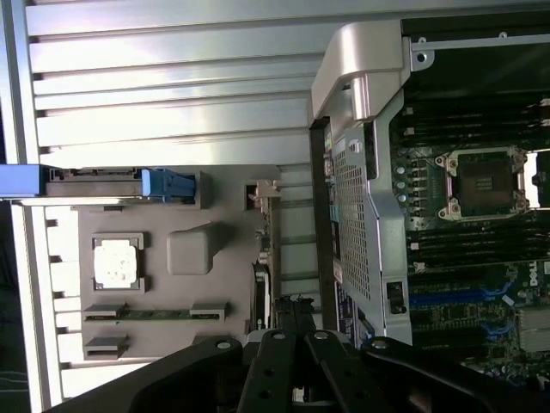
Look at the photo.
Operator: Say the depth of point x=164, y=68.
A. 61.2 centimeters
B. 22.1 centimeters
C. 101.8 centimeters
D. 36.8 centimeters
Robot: D.
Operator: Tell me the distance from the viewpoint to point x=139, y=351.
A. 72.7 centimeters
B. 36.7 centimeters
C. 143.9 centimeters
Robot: B.
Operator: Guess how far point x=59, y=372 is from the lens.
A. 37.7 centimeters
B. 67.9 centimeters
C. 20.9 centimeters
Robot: A.
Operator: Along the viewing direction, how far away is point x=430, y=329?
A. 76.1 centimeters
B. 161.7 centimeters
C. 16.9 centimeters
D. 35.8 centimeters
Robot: D.
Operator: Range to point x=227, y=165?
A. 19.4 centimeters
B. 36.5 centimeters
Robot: B.
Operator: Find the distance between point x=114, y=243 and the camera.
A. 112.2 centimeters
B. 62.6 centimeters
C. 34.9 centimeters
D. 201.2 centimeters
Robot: C.
